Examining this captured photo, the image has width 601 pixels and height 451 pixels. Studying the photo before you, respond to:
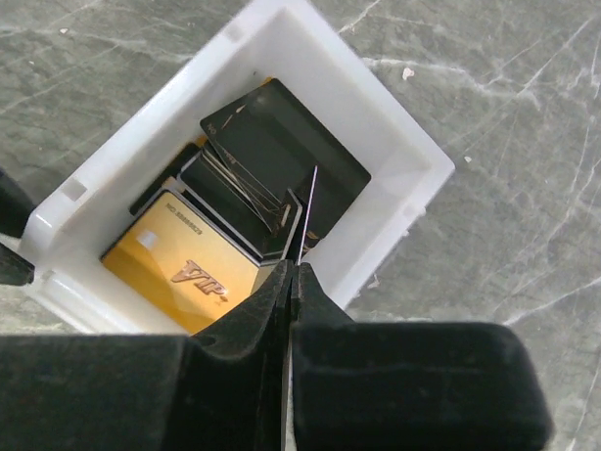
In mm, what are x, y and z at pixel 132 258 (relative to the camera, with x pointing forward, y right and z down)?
(216, -94, 19)

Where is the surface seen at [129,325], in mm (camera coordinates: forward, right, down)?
(185, -81, 48)

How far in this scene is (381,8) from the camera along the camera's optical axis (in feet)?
0.845

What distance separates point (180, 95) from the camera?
0.155 meters

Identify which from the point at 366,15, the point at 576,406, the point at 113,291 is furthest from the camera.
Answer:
the point at 576,406

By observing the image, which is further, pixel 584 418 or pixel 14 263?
pixel 584 418

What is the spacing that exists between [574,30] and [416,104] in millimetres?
159

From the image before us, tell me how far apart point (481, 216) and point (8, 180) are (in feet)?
0.928

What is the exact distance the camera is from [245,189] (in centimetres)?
22.1

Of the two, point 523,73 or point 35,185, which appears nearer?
point 35,185

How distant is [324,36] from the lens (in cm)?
17.1

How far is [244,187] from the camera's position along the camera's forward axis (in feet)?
0.722

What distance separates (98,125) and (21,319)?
0.115 meters

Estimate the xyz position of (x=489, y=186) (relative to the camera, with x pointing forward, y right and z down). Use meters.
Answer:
(0.285, 0.143, -0.030)

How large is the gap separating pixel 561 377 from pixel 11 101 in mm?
431

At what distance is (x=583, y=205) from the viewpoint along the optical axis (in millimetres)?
310

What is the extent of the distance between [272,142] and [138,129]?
8.4 centimetres

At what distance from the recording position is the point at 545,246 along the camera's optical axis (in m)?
0.301

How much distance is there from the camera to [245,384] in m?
0.050

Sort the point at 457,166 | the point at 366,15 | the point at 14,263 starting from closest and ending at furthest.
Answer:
the point at 14,263 → the point at 366,15 → the point at 457,166

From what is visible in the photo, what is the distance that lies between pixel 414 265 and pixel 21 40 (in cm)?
27.2

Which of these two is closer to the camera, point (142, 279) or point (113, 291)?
point (113, 291)

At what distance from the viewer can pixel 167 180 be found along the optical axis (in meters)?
0.217
